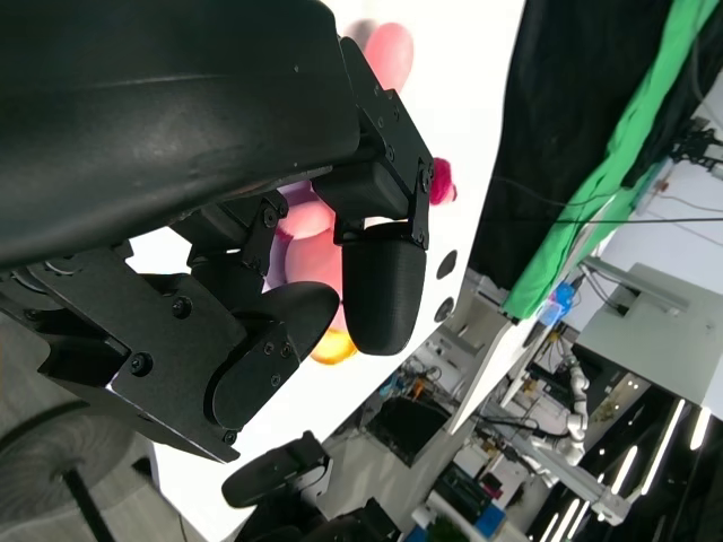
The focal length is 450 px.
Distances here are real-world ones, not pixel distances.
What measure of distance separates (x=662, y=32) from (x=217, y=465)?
3.089ft

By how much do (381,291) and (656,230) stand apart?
2172mm

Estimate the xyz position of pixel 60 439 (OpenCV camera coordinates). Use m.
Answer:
(-0.822, 0.452, 1.186)

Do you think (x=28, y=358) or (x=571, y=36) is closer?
(x=571, y=36)

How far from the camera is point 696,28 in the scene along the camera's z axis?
0.810 m

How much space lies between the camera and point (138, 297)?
79mm

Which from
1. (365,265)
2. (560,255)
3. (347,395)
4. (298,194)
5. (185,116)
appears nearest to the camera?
(185,116)

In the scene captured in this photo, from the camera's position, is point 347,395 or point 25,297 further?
point 347,395

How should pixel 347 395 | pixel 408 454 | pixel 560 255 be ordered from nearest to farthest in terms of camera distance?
pixel 347 395
pixel 560 255
pixel 408 454

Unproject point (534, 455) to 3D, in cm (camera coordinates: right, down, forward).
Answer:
(91.8, 101.6, 244.6)

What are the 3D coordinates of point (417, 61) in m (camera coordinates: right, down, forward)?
(0.046, -0.194, 0.413)

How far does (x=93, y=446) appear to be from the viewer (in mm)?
1288

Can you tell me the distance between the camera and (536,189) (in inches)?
37.06

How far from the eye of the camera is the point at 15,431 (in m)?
1.107

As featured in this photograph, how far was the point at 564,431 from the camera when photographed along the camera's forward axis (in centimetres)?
236.3

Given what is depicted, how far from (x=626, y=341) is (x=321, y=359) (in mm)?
1228

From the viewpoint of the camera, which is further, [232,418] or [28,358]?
[28,358]

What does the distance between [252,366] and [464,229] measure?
67.8cm

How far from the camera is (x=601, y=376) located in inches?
98.45

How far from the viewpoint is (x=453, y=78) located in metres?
0.476

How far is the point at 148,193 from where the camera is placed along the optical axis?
6.2 centimetres

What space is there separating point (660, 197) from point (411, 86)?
1.803 m

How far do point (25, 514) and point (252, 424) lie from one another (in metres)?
1.160
